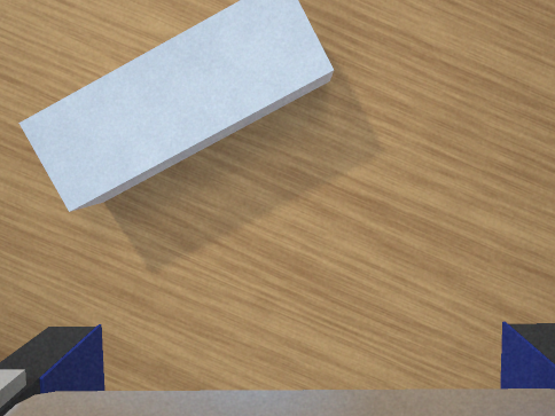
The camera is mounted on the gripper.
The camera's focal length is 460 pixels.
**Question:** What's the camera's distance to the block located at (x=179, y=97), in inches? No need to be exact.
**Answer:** about 9 inches

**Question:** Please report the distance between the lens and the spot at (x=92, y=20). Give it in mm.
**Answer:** about 256 millimeters

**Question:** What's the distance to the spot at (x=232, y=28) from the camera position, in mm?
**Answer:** about 215 millimeters

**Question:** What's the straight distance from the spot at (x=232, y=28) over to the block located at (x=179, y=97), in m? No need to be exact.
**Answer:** about 0.04 meters

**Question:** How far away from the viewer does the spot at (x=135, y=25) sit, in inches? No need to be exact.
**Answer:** about 10 inches

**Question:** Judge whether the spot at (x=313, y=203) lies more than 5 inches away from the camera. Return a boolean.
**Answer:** true

